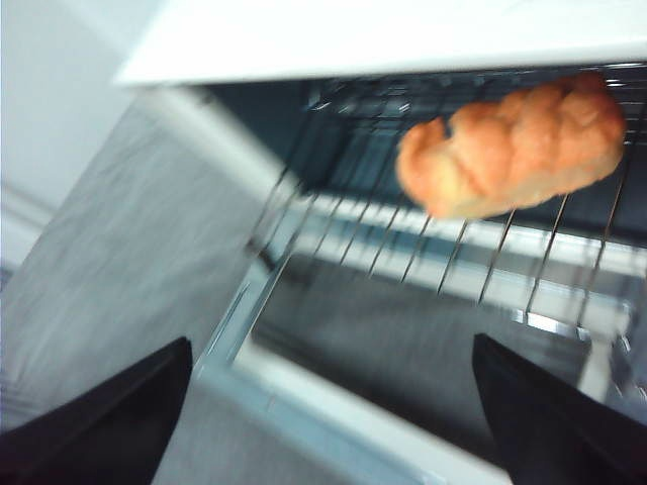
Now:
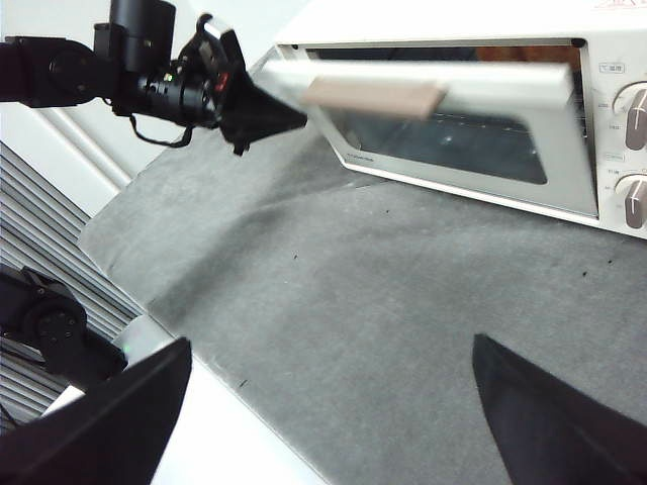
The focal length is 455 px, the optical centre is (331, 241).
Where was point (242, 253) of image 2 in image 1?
hidden
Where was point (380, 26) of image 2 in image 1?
[274, 45]
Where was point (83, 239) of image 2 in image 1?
out of view
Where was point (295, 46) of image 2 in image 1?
[157, 84]
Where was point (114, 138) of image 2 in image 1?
[24, 179]
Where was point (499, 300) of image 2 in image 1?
hidden
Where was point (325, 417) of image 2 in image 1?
out of view
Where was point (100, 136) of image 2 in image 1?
[6, 181]
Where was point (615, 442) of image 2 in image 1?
on the gripper
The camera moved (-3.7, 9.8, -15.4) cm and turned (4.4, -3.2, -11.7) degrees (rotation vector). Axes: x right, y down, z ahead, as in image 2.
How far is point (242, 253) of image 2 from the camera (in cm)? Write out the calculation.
In image 1: hidden, so can't triangulate
Depth ≈ 59.6 cm
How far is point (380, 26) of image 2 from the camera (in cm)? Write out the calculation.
In image 1: (274, 45)
Lens distortion: small
Without the rotation = (274, 45) rotated by (-4.4, 3.2, 11.7) degrees = (337, 81)
Shift in y = 81 − 26 = 55 px
Pixels from centre = 81 − 241 = -160 px
Depth = (focal length × move down − pixels from centre × move ahead) / shift = (455 × 9.8 − (-160) × (-15.4)) / 55 = (4459 − 2464) / 55 = 1995 / 55 = 36.3 cm
